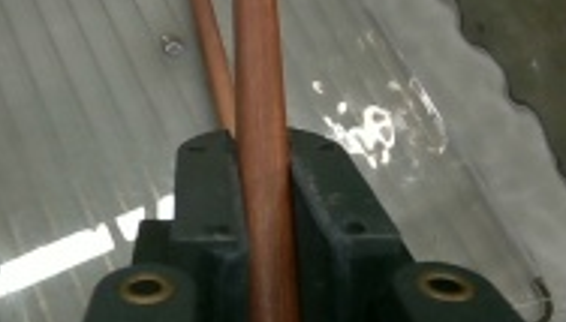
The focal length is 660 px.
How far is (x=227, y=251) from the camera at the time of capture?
79mm

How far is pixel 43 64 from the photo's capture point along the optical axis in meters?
0.196

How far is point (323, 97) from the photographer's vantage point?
0.220 meters

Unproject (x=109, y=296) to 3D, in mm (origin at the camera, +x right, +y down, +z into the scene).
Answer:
(-19, 15, 69)

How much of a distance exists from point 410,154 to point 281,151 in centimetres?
12.5

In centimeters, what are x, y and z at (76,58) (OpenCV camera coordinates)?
(-6.6, -3.3, 20.0)

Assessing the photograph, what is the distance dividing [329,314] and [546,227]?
14.4cm

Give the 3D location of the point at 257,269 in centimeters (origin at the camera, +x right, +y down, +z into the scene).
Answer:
(-0.4, 1.5, 9.0)

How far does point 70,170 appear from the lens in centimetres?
18.6

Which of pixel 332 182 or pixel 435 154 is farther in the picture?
pixel 435 154

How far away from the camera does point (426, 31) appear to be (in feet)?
0.710

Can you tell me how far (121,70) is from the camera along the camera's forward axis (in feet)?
0.664

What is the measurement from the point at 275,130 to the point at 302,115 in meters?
0.110

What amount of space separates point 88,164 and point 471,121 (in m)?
0.120

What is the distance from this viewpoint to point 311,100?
0.218 metres

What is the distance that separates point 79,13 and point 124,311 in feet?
0.531

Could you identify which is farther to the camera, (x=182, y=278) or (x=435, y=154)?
(x=435, y=154)

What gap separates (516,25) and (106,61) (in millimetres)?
120

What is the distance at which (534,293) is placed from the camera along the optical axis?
0.213 metres

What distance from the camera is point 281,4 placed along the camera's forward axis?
229 mm
